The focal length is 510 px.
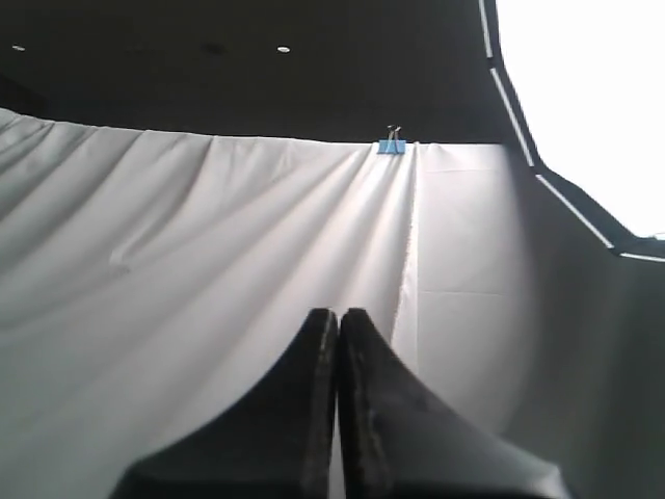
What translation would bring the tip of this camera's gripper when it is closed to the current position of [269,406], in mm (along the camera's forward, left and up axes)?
(-46, 10, 8)

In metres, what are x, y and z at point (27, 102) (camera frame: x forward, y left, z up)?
(0.973, 0.572, 0.237)

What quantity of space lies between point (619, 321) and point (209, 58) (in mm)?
760

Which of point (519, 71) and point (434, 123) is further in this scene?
point (434, 123)

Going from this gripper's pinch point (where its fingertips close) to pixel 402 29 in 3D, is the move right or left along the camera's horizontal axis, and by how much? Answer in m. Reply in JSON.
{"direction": "right", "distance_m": 0.092}

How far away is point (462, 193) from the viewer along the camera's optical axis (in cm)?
87.6

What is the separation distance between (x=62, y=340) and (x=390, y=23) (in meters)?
0.659

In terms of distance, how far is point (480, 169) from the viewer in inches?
34.90

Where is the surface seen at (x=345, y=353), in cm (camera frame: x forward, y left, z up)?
(9.8, -0.3, -2.4)

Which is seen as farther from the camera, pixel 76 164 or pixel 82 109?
pixel 82 109

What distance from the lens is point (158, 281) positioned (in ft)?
2.681

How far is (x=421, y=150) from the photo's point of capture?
2.963 feet

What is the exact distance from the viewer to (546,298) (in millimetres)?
829

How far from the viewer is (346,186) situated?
34.86 inches

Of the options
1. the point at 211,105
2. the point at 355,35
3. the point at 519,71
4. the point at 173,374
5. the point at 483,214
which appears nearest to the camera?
the point at 519,71

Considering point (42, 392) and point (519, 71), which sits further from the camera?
point (42, 392)

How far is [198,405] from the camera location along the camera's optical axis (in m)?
0.759

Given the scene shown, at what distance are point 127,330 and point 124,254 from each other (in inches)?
4.90

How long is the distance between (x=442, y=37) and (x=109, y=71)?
1.838 feet

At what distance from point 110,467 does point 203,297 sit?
0.866ft

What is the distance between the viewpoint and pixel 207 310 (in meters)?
0.803

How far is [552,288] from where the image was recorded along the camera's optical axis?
83.1cm

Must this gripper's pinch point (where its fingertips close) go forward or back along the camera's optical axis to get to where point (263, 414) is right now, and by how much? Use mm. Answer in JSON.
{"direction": "back", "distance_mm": 49}

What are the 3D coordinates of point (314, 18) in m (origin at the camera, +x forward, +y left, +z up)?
(0.680, 0.023, 0.277)

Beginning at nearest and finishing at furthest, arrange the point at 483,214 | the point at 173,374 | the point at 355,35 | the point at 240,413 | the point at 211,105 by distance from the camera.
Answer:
the point at 240,413 < the point at 355,35 < the point at 173,374 < the point at 483,214 < the point at 211,105

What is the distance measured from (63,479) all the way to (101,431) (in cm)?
7.6

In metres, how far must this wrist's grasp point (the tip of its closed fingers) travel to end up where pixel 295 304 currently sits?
0.709
